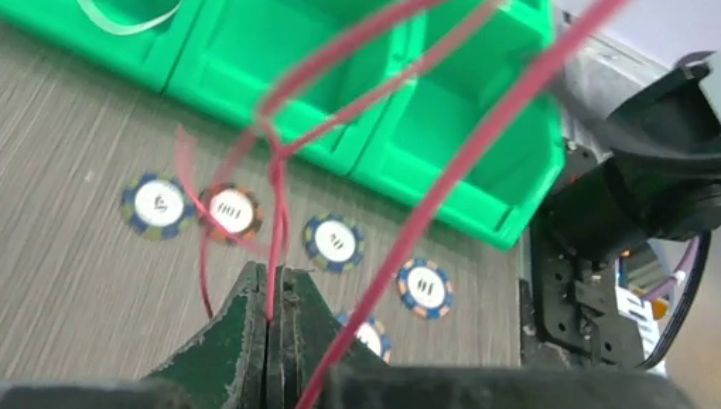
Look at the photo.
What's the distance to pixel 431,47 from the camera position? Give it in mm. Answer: Its depth is about 486 mm.
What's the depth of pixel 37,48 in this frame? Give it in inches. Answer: The depth is 13.5 in.
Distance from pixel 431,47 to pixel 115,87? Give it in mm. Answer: Just about 246 mm.
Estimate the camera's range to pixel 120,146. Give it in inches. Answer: About 13.4 in from the camera.
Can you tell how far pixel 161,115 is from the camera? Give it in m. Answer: Depth: 0.365 m.
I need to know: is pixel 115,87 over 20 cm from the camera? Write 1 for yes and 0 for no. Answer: 1
